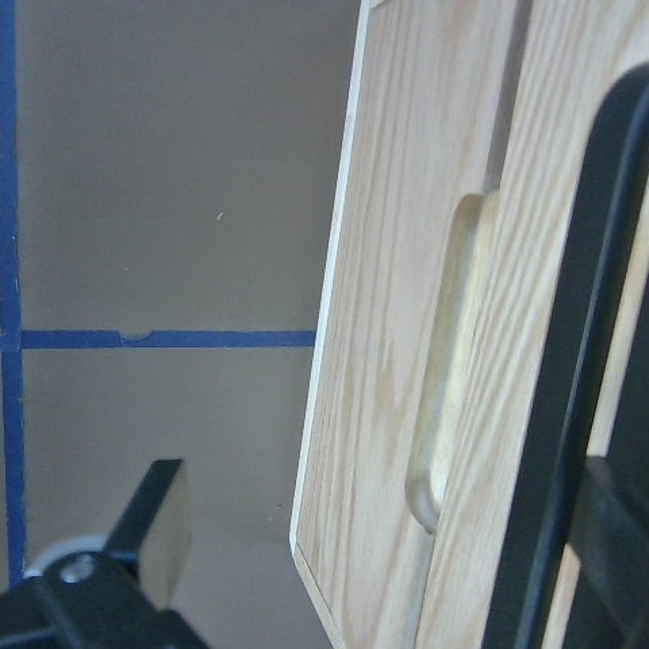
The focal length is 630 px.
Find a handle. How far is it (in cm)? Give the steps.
Location: (442, 399)
Edges: (420, 521), (478, 195)
Apparent size = sqrt((478 - 420)^2 + (521 - 195)^2) = 331 px
True size ≈ 13.0 cm
Distance from the camera = focal length * true size / apparent size = 630 * 13.0 / 331 = 24.7 cm
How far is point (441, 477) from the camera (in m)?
0.251
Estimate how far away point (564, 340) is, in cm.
12.8
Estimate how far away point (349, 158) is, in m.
0.344
